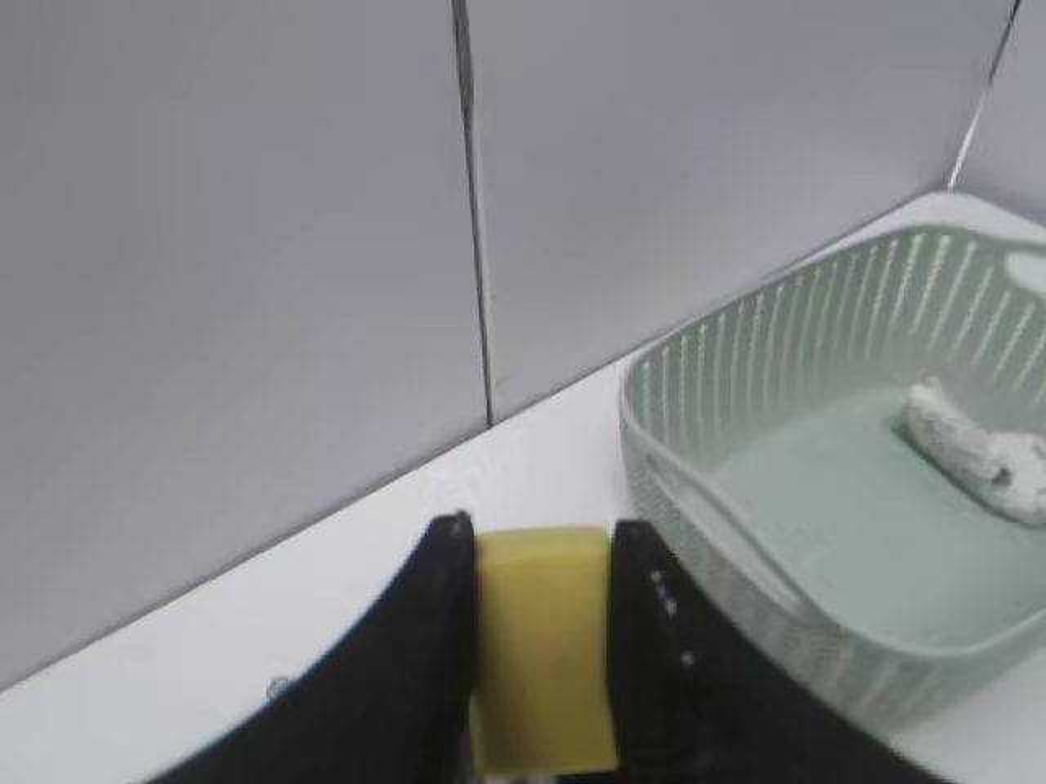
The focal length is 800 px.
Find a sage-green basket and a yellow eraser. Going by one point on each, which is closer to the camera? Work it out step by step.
Sage-green basket: at (862, 570), depth ≈ 40.2 cm
Yellow eraser: at (540, 706), depth ≈ 10.9 cm
Comparison: 10.9 < 40.2
Closer: yellow eraser
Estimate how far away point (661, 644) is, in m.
0.084
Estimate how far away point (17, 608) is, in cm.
35.2
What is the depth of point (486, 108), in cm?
37.9
